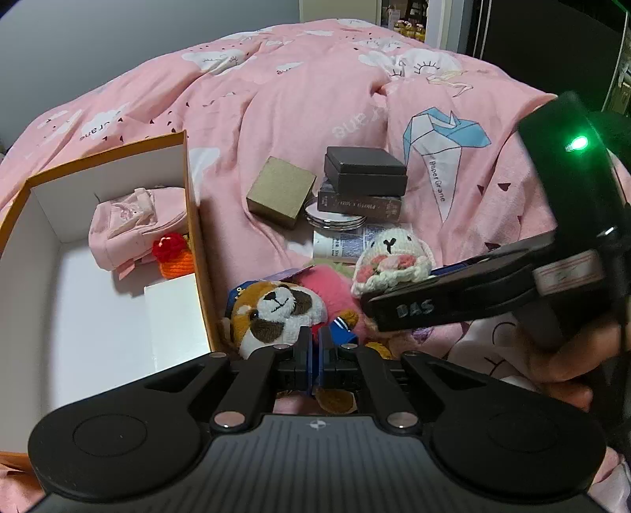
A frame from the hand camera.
1. Camera distance of the tan box at (282,191), in m?
It's about 0.312 m away.
2. Need the closer of the red-orange knit toy at (173,257) and the point at (263,230) to the camera.
Looks like the red-orange knit toy at (173,257).
3. How far is it from the tan box at (282,191) over to the folded pink garment at (129,225), in m?
Straight line: 0.167 m.
4. Any idea how far the printed paper at (338,245) is from the round silver tin at (335,219), in m?
That's roughly 0.028 m.
5. Please report the distance between the lens and the dog plush at (276,311). Measure in m.
It's 0.184 m away.
6. What's the depth of the printed paper at (338,245) in this frame, in m?
Somewhere near 0.312 m.
7. Which of these is closer to the viewer: the folded pink garment at (129,225) or the quilt at (276,99)?
It's the folded pink garment.
8. Which one is deeper in the image, the point at (326,303) or the point at (428,369)?
the point at (326,303)
